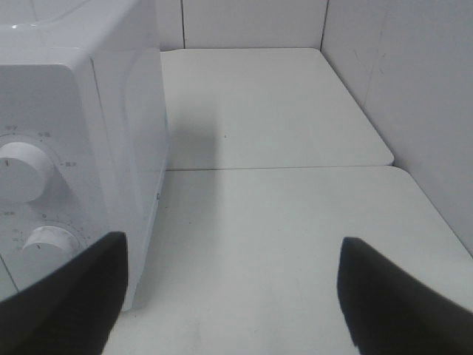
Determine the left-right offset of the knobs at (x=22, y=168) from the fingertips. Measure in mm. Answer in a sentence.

Relative to the jaws, the side-to-side position of the knobs at (x=22, y=168) is 131 mm to the left.

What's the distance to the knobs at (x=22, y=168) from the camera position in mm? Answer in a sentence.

The z-distance from the camera to the knobs at (x=22, y=168) is 232 mm.

